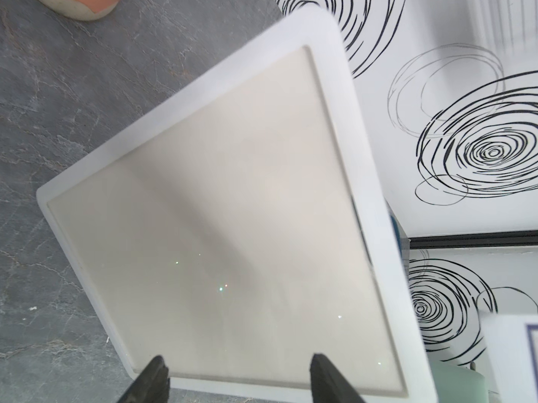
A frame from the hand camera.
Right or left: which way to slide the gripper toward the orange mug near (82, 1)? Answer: Left.
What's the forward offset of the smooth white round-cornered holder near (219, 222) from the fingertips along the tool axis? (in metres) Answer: Around 0.054 metres.
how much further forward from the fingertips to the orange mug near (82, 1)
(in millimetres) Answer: Around 190 millimetres.
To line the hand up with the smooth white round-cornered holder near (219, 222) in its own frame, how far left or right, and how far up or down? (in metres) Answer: Left 0.010 metres, then up 0.025 metres.
